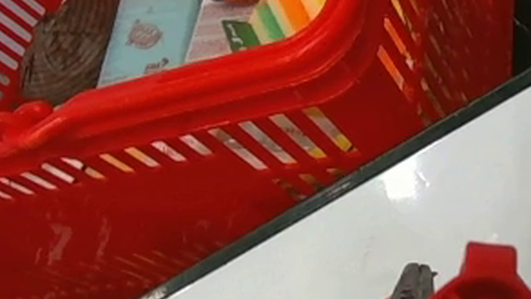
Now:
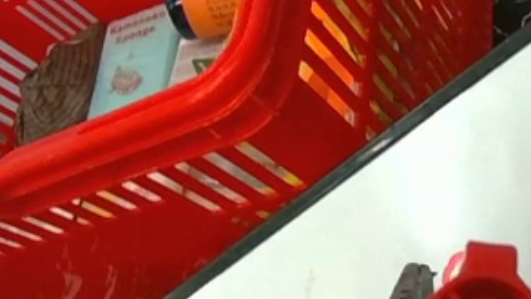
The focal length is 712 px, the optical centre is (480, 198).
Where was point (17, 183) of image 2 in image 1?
[84, 124]
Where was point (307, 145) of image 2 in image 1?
[368, 115]
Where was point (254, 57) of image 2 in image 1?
[346, 25]
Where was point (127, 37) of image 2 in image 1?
out of view
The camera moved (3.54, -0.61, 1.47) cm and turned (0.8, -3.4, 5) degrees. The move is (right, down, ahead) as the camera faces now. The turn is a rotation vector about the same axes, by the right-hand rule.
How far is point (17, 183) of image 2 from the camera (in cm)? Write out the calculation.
In image 1: (84, 124)
Lens distortion: too large to triangulate
Estimated depth ≈ 25.8 cm
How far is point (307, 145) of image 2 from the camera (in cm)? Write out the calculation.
In image 1: (368, 115)
Lens distortion: small
Corrected for the turn = (368, 115) rotated by (-0.8, 3.4, -5) degrees = (405, 134)
Parallax in x = 405 - 307 = 98 px
Pixels from centre = 405 - 480 = -75 px
Depth = (focal length · move right - pixels from centre · move ahead) / parallax = (712 · 3.54 - (-75) · 1.47) / 98 = (2520.48 - (-110.25)) / 98 = 2630.73 / 98 = 26.8 cm
